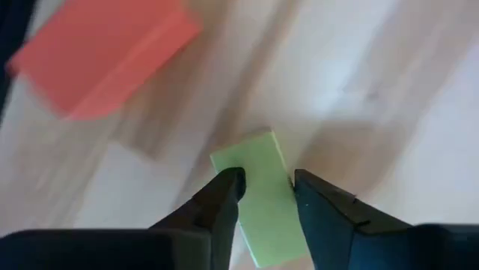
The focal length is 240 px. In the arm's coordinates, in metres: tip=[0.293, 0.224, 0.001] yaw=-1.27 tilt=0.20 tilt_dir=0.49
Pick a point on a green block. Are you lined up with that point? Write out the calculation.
Green block: at (272, 229)
Where the gripper would land: (265, 177)
Gap right in the image ≈ 0.003 m
Gap up in the image ≈ -0.022 m
Image right, in the arm's axes = (cos(yaw), sin(yaw)) = (cos(-1.27), sin(-1.27)) = (0.296, -0.955)
Image up, in the arm's axes = (-sin(yaw), cos(yaw)) = (0.955, 0.296)
Move = gap right × image right + gap up × image up = 0.003 × (0.296, -0.955) + (-0.022) × (0.955, 0.296) = (-0.020, -0.009) m
Target = tip + move = (0.293, 0.224) + (-0.020, -0.009) = (0.273, 0.215) m
Length of the move = √((-0.020)² + (-0.009)²) = 0.022 m
Lined up (within 0.02 m)? 0.022 ≥ 0.02, so no
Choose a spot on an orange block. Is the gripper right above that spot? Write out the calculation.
Orange block: at (105, 41)
Where the gripper would land: (265, 177)
Gap right in the image ≈ -0.053 m
Gap up in the image ≈ 0.053 m
Image right, in the arm's axes = (cos(yaw), sin(yaw)) = (cos(-1.27), sin(-1.27)) = (0.296, -0.955)
Image up, in the arm's axes = (-sin(yaw), cos(yaw)) = (0.955, 0.296)
Move = gap right × image right + gap up × image up = -0.053 × (0.296, -0.955) + 0.053 × (0.955, 0.296) = (0.035, 0.066) m
Target = tip + move = (0.293, 0.224) + (0.035, 0.066) = (0.328, 0.290) m
Length of the move = √(0.035² + 0.066²) = 0.075 m
Lined up (within 0.02 m)? 0.075 ≥ 0.02, so no
